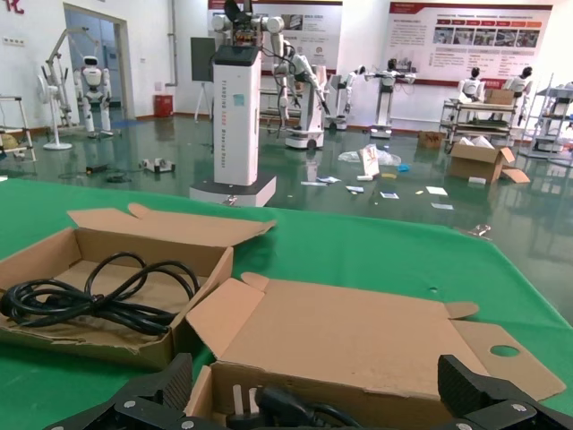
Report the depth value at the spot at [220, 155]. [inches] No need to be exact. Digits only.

104

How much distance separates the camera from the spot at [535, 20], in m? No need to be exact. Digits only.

5.72

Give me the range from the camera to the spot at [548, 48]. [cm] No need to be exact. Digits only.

578

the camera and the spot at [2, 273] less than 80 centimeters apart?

yes

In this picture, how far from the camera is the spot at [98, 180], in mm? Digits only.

3699

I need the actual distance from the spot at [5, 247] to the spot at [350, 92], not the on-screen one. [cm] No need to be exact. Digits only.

662

